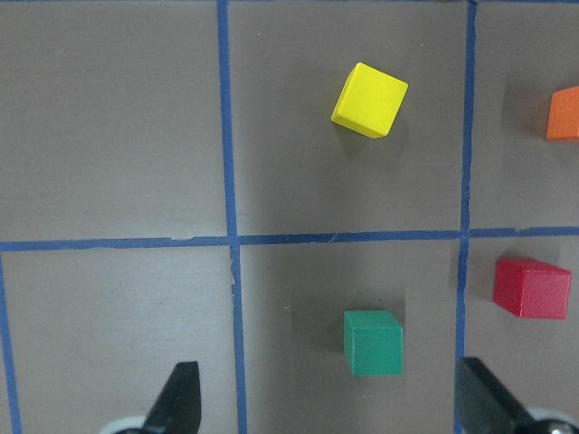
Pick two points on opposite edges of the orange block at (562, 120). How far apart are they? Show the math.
True size ≈ 5.1 cm
Edges: (562, 89), (562, 140)
Size in pixels = 140 − 89 = 51 px
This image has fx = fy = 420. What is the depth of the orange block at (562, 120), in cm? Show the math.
Depth = focal length × true size ÷ size in pixels = 420 × 5.1 ÷ 51 = 42.0 cm
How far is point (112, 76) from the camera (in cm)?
40.3
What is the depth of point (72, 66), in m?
0.400
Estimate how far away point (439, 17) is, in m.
0.412
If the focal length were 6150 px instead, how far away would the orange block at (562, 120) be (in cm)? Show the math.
Depth = focal length × true size ÷ size in pixels = 6150 × 5.1 ÷ 51 = 615.0 cm
